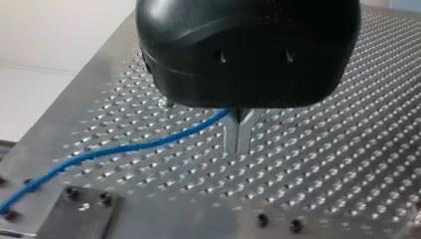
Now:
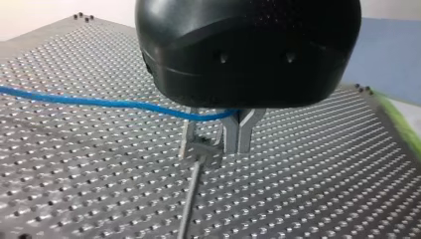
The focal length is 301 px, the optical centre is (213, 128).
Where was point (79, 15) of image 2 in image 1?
out of view
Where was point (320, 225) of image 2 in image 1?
out of view
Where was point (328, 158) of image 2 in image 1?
out of view
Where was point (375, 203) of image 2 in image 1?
out of view
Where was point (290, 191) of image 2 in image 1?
out of view
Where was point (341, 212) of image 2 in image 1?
out of view
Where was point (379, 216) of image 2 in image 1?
out of view
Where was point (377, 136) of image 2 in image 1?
out of view
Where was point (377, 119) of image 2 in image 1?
out of view
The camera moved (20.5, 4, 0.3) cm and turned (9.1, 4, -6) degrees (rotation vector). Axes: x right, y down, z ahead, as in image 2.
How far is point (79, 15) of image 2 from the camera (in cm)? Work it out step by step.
Same point in image 1: out of view, so can't triangulate
Estimated depth ≈ 79.9 cm
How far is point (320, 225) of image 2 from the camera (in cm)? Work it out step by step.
Same point in image 1: out of view, so can't triangulate
Estimated depth ≈ 34.9 cm
